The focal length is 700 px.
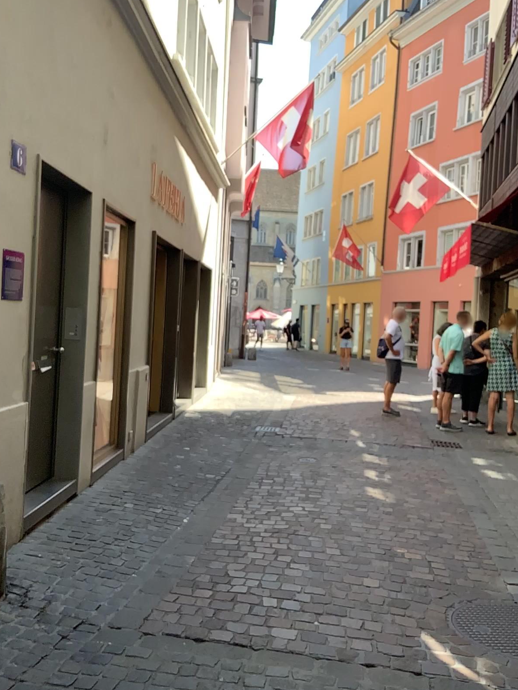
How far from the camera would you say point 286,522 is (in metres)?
4.99

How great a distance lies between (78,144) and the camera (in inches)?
190

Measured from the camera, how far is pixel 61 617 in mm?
3255

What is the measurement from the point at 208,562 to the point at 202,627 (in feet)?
2.81

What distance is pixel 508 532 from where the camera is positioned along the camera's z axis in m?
5.09

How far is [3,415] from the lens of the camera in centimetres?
390

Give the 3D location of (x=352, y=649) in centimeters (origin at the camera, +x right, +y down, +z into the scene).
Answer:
(41, 135, 314)

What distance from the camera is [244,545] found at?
175 inches

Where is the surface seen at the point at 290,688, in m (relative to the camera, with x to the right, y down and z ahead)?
(0.12, 1.34, 2.78)

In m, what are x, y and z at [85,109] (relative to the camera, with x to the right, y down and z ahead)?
(-1.24, -1.68, 4.91)

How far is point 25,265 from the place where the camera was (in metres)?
4.08

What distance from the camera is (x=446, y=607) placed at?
3709mm

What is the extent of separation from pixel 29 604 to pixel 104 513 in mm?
1550

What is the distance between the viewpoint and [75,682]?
2717 mm
